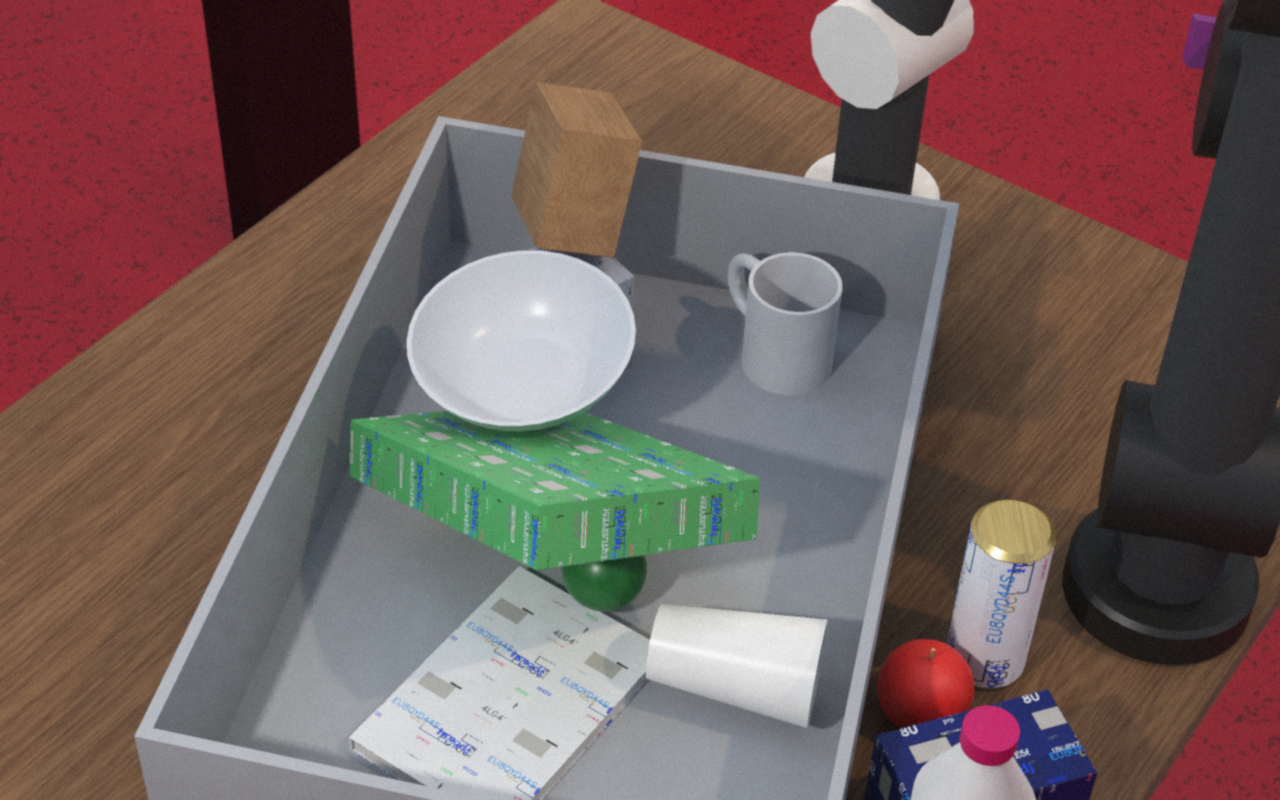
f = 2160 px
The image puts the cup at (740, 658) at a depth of 4.5 feet.
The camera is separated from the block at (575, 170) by 5.0 feet.
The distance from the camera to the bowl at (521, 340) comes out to 5.0 feet.
